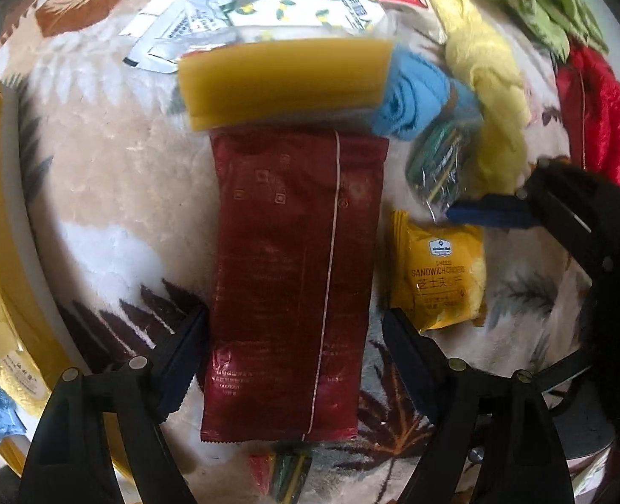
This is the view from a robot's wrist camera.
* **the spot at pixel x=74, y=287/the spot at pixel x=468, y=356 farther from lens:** the spot at pixel x=468, y=356
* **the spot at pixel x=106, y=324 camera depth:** 9.8 cm
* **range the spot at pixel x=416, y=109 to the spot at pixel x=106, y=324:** 18.7 cm
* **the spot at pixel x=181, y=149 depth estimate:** 10.4 cm
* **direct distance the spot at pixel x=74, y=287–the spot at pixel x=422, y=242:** 17.5 cm
